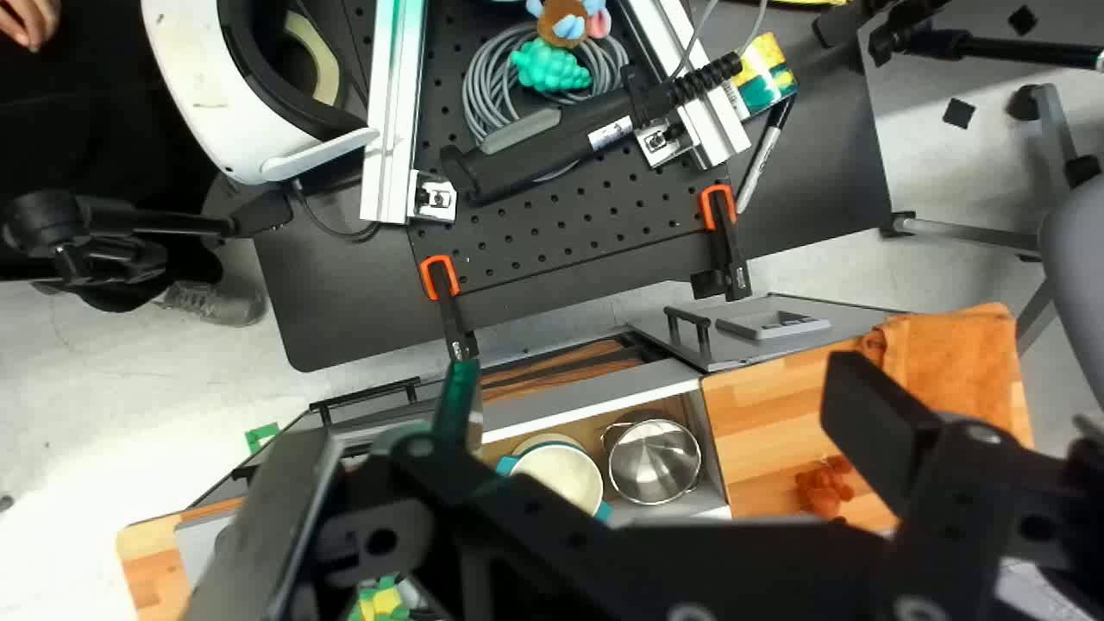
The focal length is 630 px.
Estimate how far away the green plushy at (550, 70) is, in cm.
55.5
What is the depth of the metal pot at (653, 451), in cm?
82.9
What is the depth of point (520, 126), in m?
0.545
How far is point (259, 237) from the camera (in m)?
0.590
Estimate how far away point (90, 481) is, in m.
1.310
